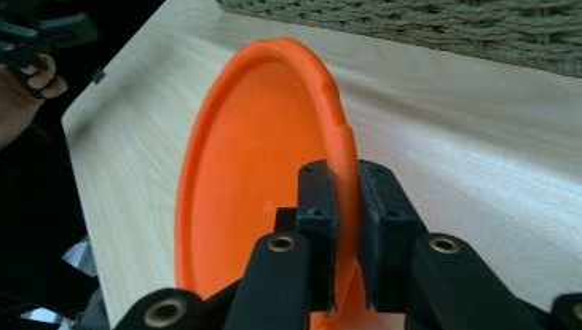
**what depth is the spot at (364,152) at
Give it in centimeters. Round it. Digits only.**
18

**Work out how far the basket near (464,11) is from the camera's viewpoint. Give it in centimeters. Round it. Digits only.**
15

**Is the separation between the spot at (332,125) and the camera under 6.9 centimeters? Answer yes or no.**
no

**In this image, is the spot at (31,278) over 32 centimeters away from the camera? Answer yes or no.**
yes

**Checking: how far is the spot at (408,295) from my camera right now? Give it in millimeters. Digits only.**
73

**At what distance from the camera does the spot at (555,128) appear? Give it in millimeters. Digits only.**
131

